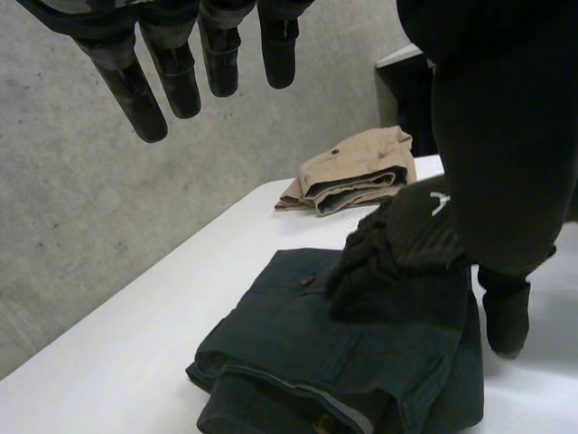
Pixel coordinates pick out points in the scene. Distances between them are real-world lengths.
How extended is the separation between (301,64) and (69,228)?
895 millimetres

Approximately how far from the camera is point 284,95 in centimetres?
112.9

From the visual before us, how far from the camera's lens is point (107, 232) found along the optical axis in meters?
0.69

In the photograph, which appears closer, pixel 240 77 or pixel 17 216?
pixel 17 216

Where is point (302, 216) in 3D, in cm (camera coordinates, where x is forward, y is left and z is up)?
(68.6, -2.3, 0.7)

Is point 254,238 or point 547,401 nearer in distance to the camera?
point 547,401

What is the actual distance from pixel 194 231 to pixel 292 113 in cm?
54.2

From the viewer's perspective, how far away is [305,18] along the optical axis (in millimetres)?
1227

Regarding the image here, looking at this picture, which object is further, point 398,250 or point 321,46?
point 321,46

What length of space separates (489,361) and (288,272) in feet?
0.70

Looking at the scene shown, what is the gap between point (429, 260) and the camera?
0.761 ft

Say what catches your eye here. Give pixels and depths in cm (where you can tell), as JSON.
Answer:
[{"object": "dark garment", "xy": [289, 353]}, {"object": "beige garment", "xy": [352, 173], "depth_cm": 61.7}]

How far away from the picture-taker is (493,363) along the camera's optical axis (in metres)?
0.28

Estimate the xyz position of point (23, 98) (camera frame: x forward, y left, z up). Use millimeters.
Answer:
(590, 446, 205)

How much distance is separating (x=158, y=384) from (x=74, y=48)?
2.033 feet

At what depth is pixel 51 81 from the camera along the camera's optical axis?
2.037 feet

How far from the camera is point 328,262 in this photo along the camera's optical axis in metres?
0.40

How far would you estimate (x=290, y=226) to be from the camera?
2.176ft
